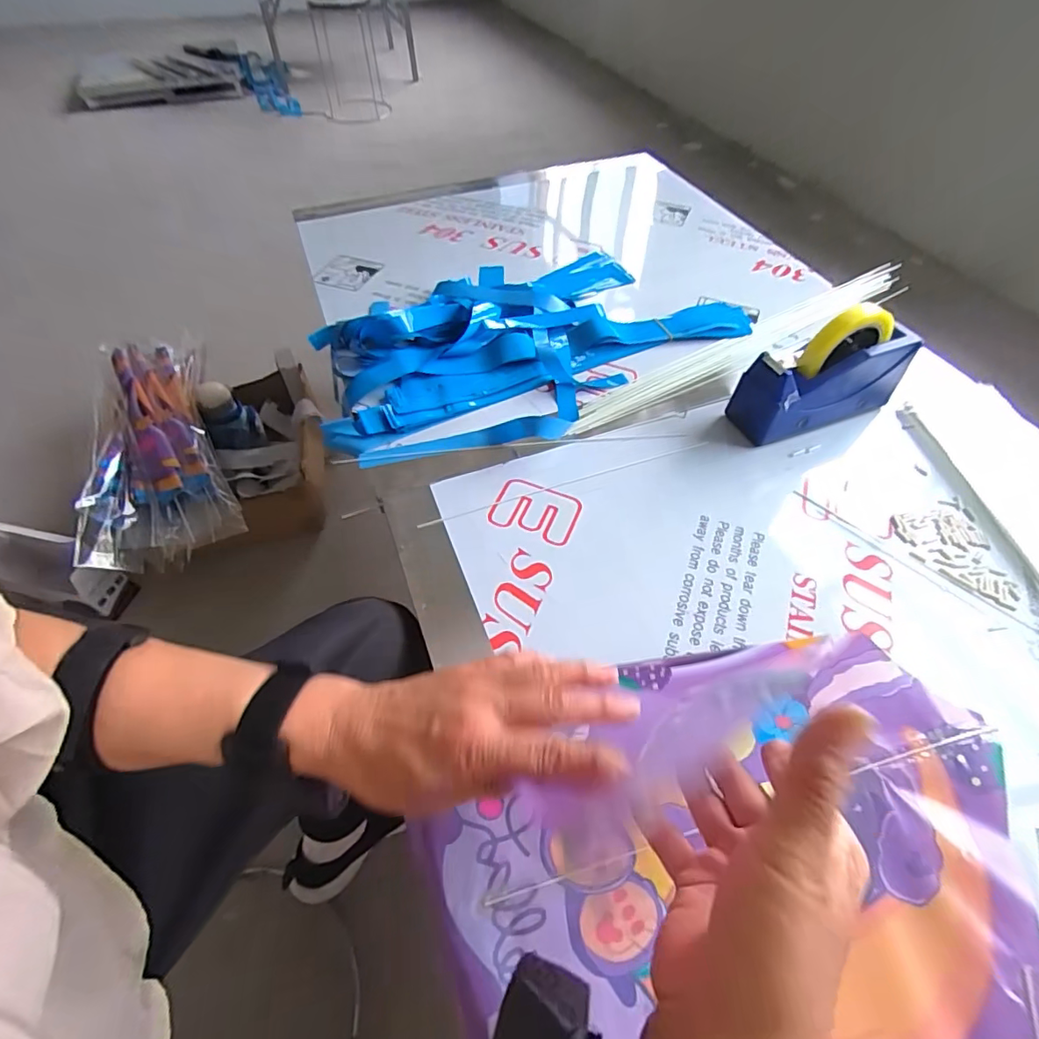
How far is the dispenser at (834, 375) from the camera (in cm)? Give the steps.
Endpoints: (735, 428), (913, 334)
Real size ≈ 23.6 cm
Size in pixels = sqrt((913 - 735)^2 + (428 - 334)^2) = 201 px
Focal length ≈ 530 px
Depth = focal length * real size / size in pixels = 530 * 23.6 / 201 = 62.2 cm
